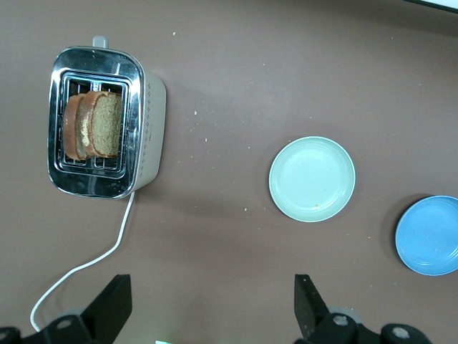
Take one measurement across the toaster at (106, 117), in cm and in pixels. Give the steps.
Real size ≈ 24.3 cm
Edges: (104, 197), (109, 49)
Apparent size = √((109 − 104)² + (197 − 49)²) = 148 px
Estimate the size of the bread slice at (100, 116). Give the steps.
Real size ≈ 10.3 cm
Edges: (97, 156), (103, 91)
Apparent size = √((103 − 97)² + (156 − 91)²) = 65 px
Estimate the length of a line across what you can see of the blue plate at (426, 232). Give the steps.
Real size ≈ 18.8 cm
Edges: (426, 198), (426, 274)
Apparent size = 274 − 198 = 76 px
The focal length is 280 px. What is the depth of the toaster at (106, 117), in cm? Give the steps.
Distance = focal length × real size ÷ apparent size = 280 × 24.3 ÷ 148 = 46.0 cm
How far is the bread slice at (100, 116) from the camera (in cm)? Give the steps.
Distance = focal length × real size ÷ apparent size = 280 × 10.3 ÷ 65 = 44.4 cm
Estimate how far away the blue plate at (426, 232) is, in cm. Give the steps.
Distance = focal length × real size ÷ apparent size = 280 × 18.8 ÷ 76 = 69.3 cm
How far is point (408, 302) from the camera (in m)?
0.70
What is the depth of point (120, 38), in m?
0.61
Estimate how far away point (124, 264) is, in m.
0.68
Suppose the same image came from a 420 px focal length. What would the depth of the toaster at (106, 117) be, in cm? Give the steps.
Distance = focal length × real size ÷ apparent size = 420 × 24.3 ÷ 148 = 69.0 cm
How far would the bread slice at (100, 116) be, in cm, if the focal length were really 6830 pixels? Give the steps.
Distance = focal length × real size ÷ apparent size = 6830 × 10.3 ÷ 65 = 1082.3 cm
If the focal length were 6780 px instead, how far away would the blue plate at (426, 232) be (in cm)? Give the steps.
Distance = focal length × real size ÷ apparent size = 6780 × 18.8 ÷ 76 = 1677.2 cm
